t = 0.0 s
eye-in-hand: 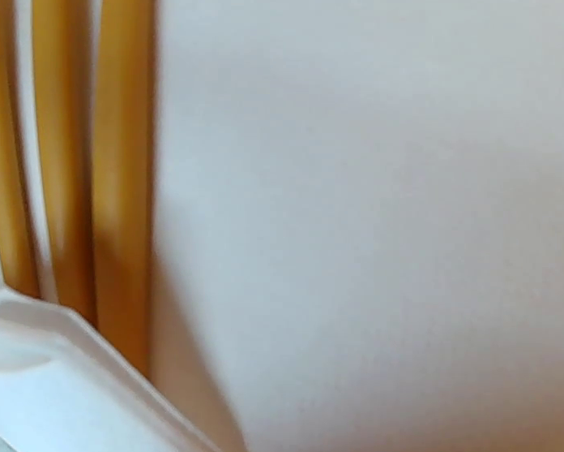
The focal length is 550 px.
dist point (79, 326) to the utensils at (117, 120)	3 cm
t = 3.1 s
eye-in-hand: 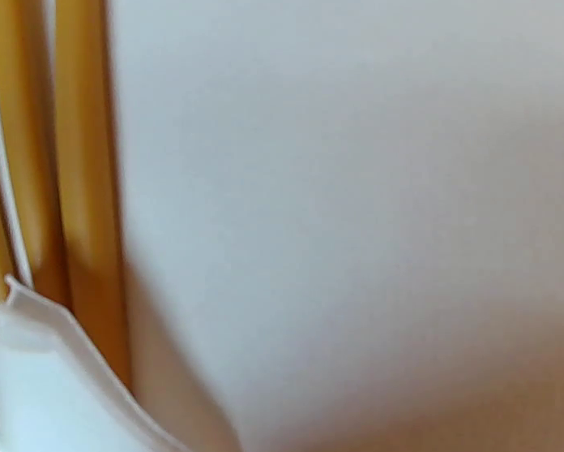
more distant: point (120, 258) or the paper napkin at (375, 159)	Point (120, 258)
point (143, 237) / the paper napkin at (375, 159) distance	4 cm
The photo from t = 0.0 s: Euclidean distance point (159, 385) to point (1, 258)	4 cm
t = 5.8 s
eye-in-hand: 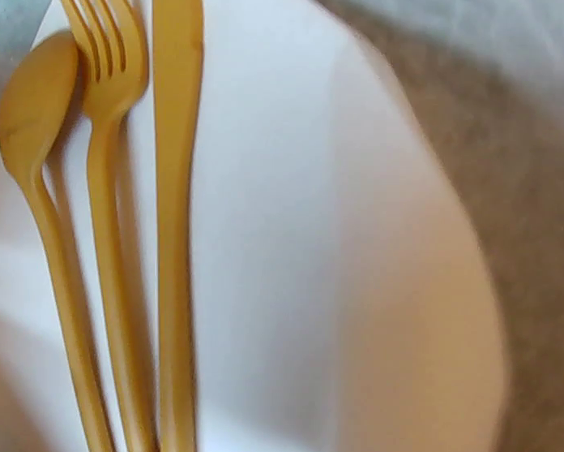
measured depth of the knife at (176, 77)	12 cm
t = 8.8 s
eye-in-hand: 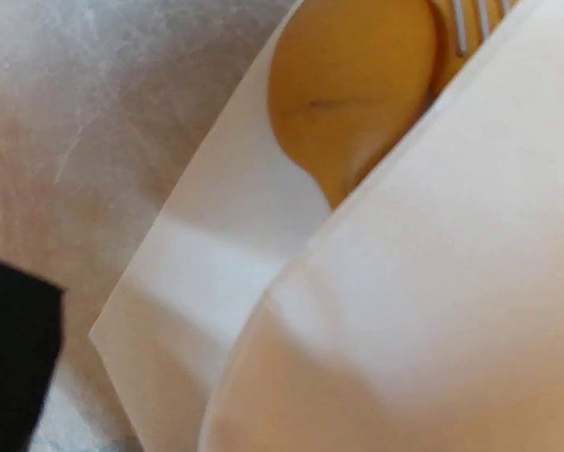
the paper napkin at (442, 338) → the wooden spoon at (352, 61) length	5 cm
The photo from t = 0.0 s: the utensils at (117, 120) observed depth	8 cm
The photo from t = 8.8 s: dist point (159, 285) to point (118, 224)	3 cm
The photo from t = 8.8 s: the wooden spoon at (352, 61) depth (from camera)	9 cm
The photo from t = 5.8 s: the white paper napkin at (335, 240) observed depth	10 cm
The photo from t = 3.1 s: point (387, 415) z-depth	7 cm
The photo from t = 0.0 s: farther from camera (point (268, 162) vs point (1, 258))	Point (1, 258)
